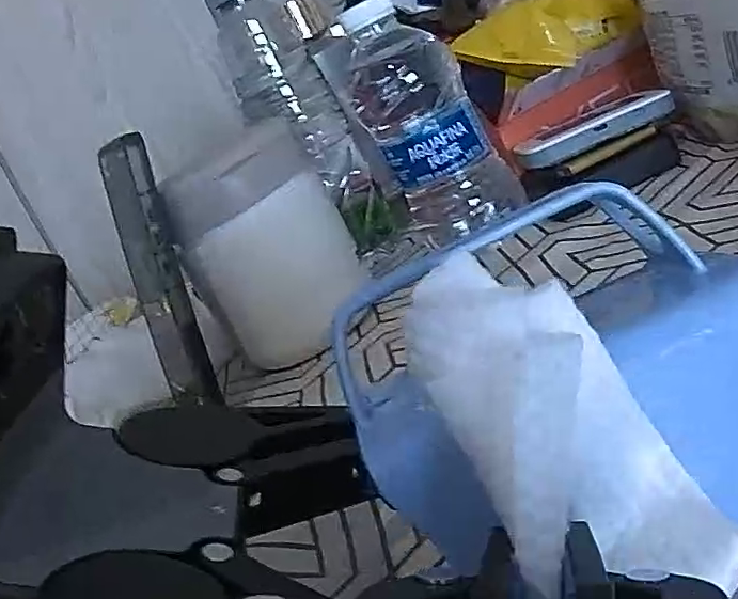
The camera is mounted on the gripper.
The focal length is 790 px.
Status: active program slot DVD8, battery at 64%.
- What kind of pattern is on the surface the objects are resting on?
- Geometric black lines
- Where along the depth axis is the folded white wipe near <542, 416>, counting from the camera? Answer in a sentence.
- I'd estimate 0.129 metres.
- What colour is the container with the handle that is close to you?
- The container with the handle is light blue.
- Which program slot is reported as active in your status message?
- DVD8
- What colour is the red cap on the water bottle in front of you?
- White
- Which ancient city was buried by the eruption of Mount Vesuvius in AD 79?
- Pompeii
